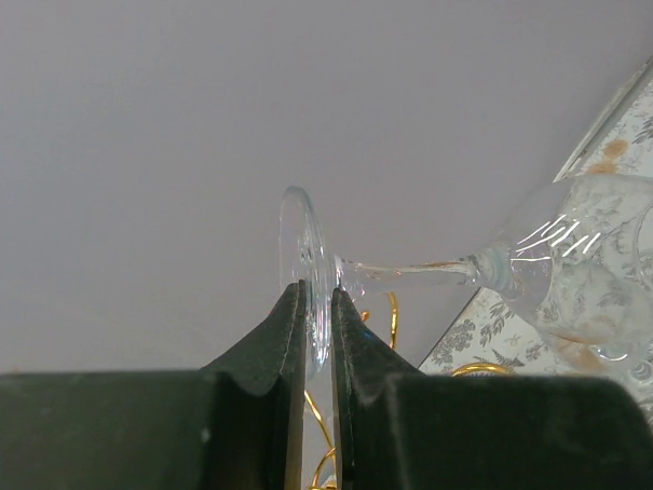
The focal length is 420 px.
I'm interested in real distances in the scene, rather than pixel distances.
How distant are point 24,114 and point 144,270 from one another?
174 millimetres

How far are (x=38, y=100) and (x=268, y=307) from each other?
30.9cm

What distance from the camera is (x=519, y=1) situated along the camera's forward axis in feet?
1.602

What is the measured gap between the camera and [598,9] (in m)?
0.537

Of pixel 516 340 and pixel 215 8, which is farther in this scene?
pixel 516 340

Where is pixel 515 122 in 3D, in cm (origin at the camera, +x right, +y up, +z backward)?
(24.9, 16.1, -55.6)

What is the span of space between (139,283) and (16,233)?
11.8cm

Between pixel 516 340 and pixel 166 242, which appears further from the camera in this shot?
pixel 516 340

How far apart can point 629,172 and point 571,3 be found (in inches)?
8.76

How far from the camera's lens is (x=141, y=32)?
0.363 m

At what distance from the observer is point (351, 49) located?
1.426 ft

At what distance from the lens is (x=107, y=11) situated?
0.348 m

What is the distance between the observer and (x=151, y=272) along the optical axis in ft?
1.452

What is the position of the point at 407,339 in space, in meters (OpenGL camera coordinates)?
(0.120, -0.140, -0.627)

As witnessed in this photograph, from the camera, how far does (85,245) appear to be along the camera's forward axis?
1.347ft

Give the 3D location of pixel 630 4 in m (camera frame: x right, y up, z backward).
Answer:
(0.400, 0.316, -0.555)

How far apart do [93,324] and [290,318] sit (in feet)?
1.351

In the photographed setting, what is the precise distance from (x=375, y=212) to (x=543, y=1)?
0.320 metres

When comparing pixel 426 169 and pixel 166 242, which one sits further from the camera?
pixel 426 169

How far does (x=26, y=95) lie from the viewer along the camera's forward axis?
0.350 metres

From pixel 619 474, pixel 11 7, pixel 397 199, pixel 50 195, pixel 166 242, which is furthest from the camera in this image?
pixel 397 199

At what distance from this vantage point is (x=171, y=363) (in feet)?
1.611

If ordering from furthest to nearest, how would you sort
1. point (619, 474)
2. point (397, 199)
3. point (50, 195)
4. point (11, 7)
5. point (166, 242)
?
point (397, 199), point (166, 242), point (50, 195), point (11, 7), point (619, 474)
